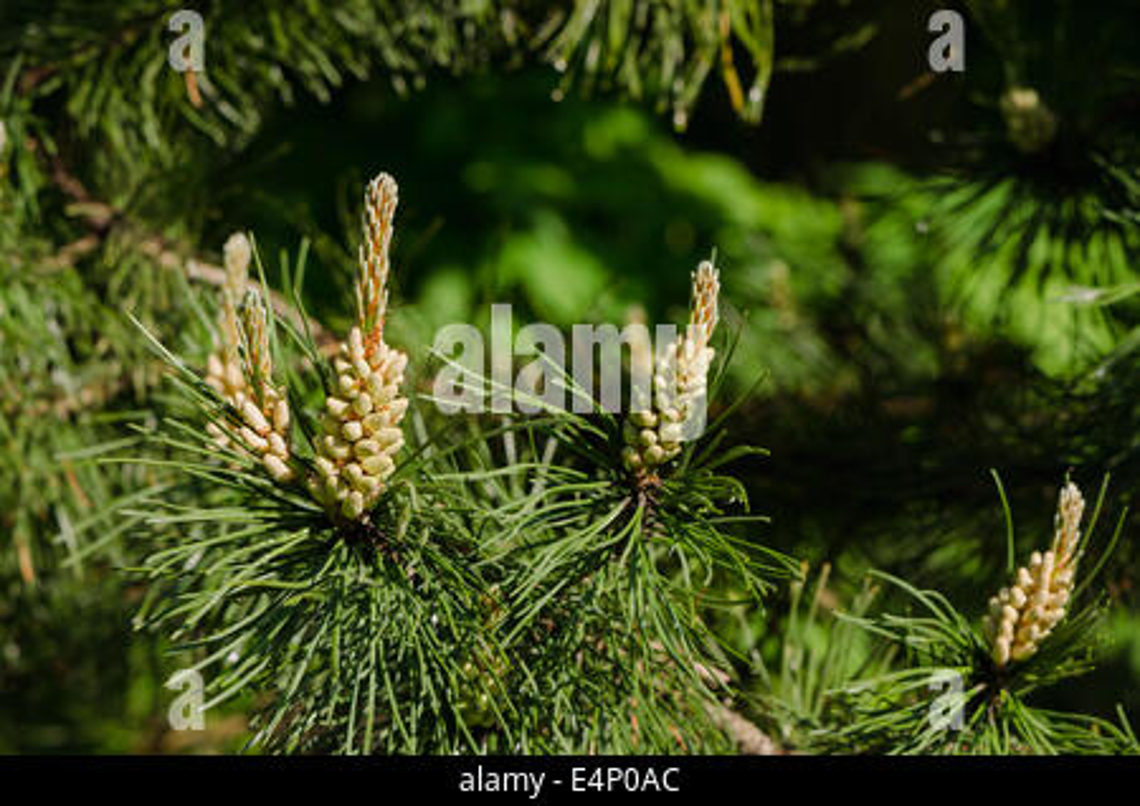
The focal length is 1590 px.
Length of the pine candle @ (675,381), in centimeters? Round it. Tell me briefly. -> My estimate is 5 centimeters.
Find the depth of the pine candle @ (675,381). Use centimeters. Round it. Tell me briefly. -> That's 38 centimeters.
